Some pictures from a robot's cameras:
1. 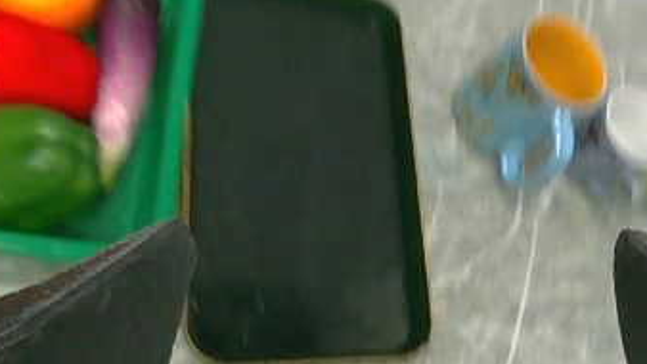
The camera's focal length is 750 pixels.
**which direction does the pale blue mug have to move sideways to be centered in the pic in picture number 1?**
left

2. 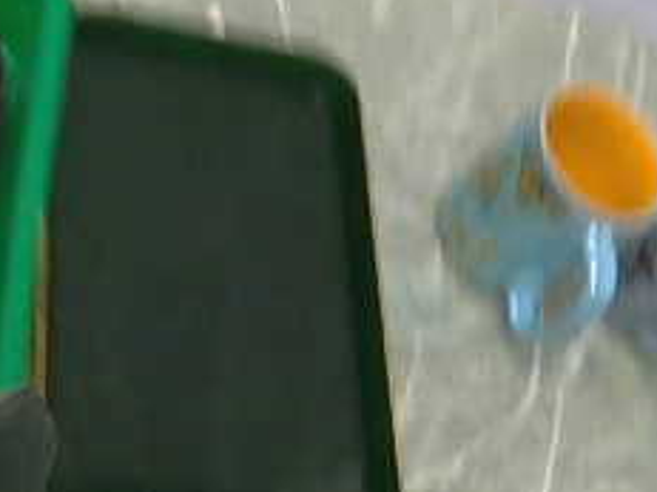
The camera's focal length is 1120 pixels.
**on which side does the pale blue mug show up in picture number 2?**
right

